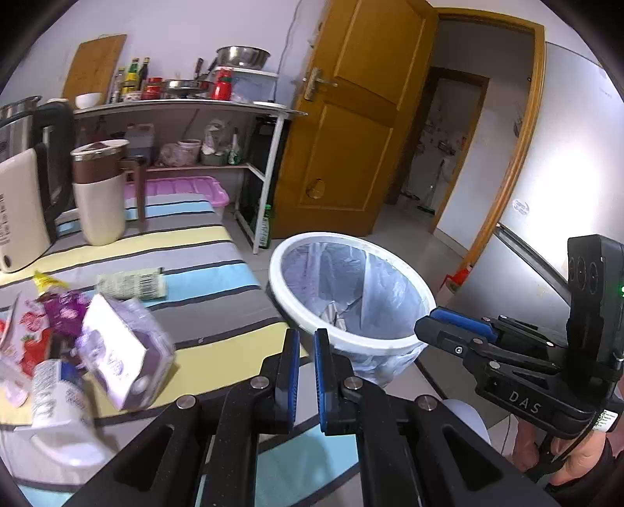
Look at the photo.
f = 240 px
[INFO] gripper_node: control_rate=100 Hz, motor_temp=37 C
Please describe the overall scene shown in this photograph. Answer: The photograph shows a domestic room with a striped tablecloth on the left, holding packaged items, a kettle and a lidded container. A white bin with a plastic liner stands on the floor, and behind it are shelves of kitchenware and an open wooden door. Black gripper jaws reach in from the bottom, and a hand holds another black device at the right.
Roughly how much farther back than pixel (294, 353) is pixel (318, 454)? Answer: by 0.038m
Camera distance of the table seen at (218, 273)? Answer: Its depth is about 0.267m.
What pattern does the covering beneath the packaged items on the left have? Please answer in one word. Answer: Striped
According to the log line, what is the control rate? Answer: 100 Hz
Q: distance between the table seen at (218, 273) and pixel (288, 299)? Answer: Roughly 0.089m.
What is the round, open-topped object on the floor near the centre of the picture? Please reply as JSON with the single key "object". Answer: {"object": "trash bin"}
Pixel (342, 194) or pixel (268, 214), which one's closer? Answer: Pixel (268, 214), it seems.
